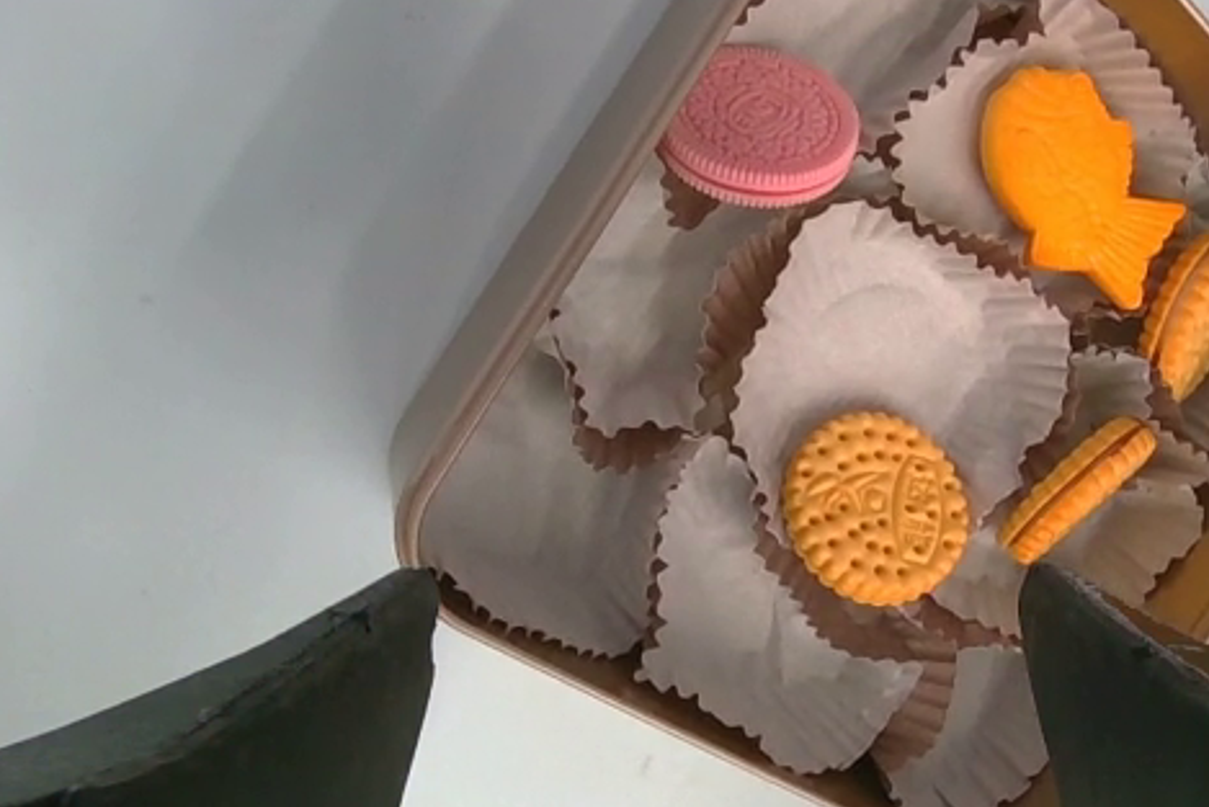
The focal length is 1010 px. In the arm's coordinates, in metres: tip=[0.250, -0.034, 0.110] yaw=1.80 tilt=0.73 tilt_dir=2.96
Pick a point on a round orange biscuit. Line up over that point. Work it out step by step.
Round orange biscuit: pixel (875, 506)
Where the gripper would land: (609, 474)
Error right in the picture ≈ 0.065 m
Error up in the picture ≈ -0.014 m
Picture right, in the arm's axes = (cos(yaw), sin(yaw)) = (cos(1.80), sin(1.80)) = (-0.227, 0.974)
Picture up, in the arm's axes = (-sin(yaw), cos(yaw)) = (-0.974, -0.227)
Move = error right · picture right + error up · picture up = 0.065 · (-0.227, 0.974) + (-0.014) · (-0.974, -0.227) = (-0.001, 0.066) m
Goal = tip + move = (0.250, -0.034) + (-0.001, 0.066) = (0.249, 0.032) m
Length of the move = √((-0.001)² + 0.066²) = 0.066 m
Lined up before moving (within 0.02 m)? 0.066 ≥ 0.02, so no
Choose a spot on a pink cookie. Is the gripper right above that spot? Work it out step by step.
Pink cookie: pixel (766, 132)
Where the gripper would land: (609, 474)
Error right in the picture ≈ 0.034 m
Error up in the picture ≈ 0.071 m
Picture right, in the arm's axes = (cos(yaw), sin(yaw)) = (cos(1.80), sin(1.80)) = (-0.227, 0.974)
Picture up, in the arm's axes = (-sin(yaw), cos(yaw)) = (-0.974, -0.227)
Move = error right · picture right + error up · picture up = 0.034 · (-0.227, 0.974) + 0.071 · (-0.974, -0.227) = (-0.077, 0.017) m
Goal = tip + move = (0.250, -0.034) + (-0.077, 0.017) = (0.173, -0.017) m
Length of the move = √((-0.077)² + 0.017²) = 0.079 m
Lined up (within 0.02 m)? 0.079 ≥ 0.02, so no
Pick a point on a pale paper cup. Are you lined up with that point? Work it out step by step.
Pale paper cup: pixel (738, 648)
Where the gripper would land: (609, 474)
Error right in the picture ≈ 0.030 m
Error up in the picture ≈ -0.047 m
Picture right, in the arm's axes = (cos(yaw), sin(yaw)) = (cos(1.80), sin(1.80)) = (-0.227, 0.974)
Picture up, in the arm's axes = (-sin(yaw), cos(yaw)) = (-0.974, -0.227)
Move = error right · picture right + error up · picture up = 0.030 · (-0.227, 0.974) + (-0.047) · (-0.974, -0.227) = (0.039, 0.040) m
Goal = tip + move = (0.250, -0.034) + (0.039, 0.040) = (0.289, 0.006) m
Length of the move = √(0.039² + 0.040²) = 0.056 m
Lined up (within 0.02 m)? 0.056 ≥ 0.02, so no
